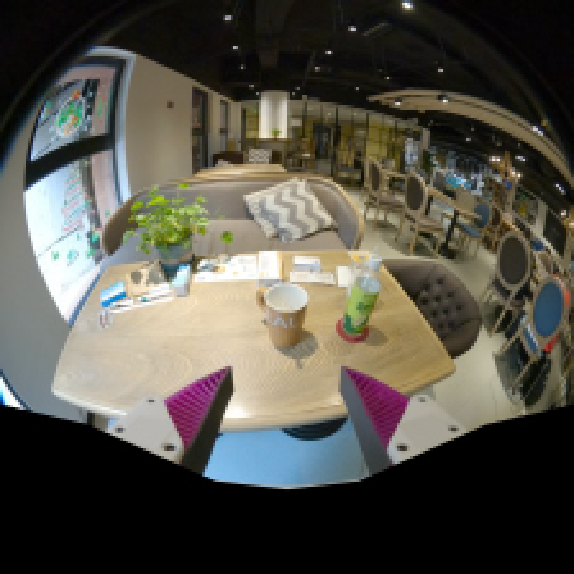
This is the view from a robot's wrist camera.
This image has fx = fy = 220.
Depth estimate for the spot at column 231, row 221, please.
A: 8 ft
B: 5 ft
B

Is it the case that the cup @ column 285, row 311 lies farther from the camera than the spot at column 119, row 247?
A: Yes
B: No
B

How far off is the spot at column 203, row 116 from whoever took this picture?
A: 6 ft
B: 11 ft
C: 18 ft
B

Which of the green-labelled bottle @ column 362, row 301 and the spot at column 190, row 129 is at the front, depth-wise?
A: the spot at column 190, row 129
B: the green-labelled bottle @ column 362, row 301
B

